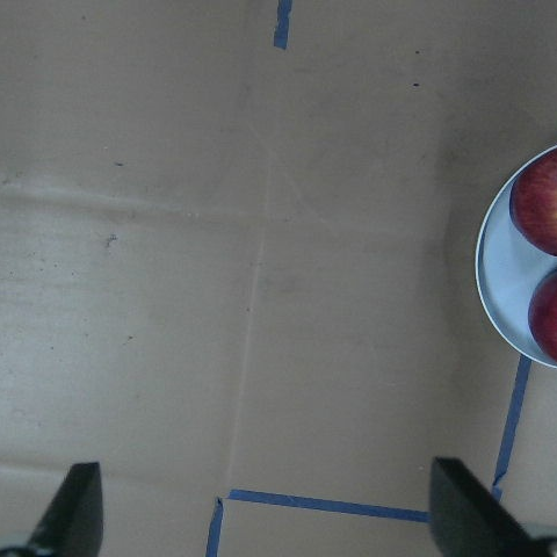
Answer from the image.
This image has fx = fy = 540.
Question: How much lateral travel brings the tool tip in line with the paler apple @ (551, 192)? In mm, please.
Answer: Approximately 206 mm right.

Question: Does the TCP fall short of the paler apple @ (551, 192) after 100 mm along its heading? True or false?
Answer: True

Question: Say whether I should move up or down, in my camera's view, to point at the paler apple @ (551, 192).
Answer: Nudge it up.

